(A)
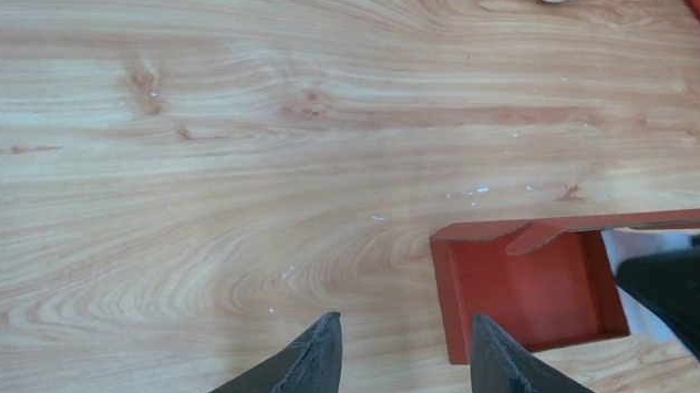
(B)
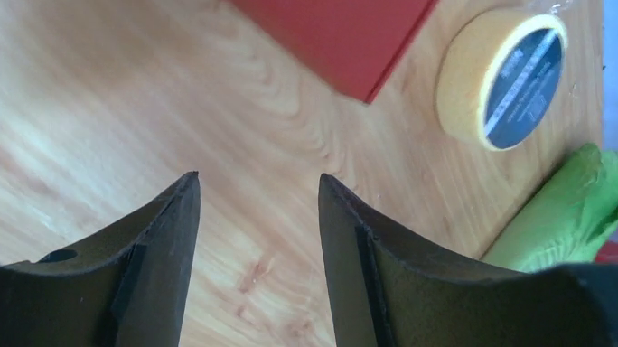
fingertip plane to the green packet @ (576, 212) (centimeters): 11.4
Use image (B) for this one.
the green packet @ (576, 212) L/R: right
